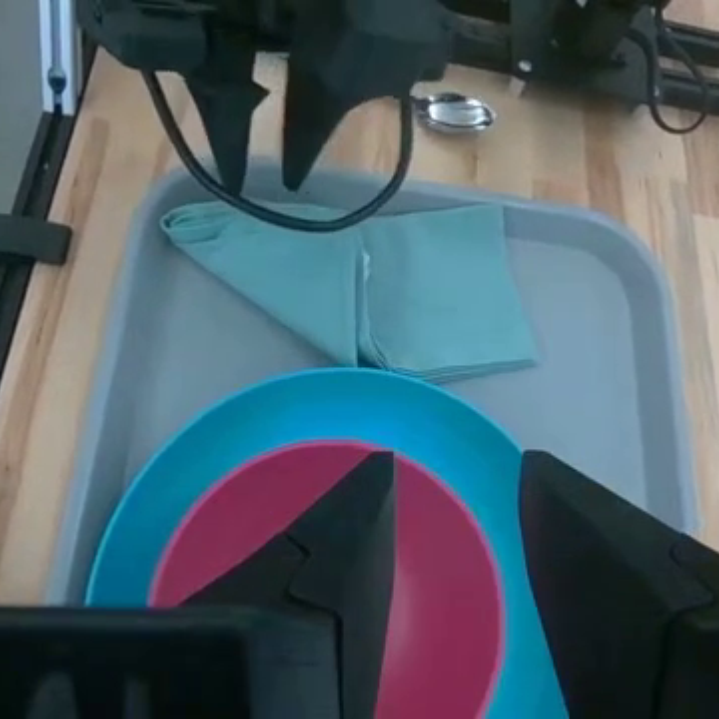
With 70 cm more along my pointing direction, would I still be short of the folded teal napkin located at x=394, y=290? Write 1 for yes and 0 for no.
0

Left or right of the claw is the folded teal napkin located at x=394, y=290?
Left!

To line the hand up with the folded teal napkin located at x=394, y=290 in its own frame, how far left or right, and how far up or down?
Left 1.2 cm, down 4.7 cm

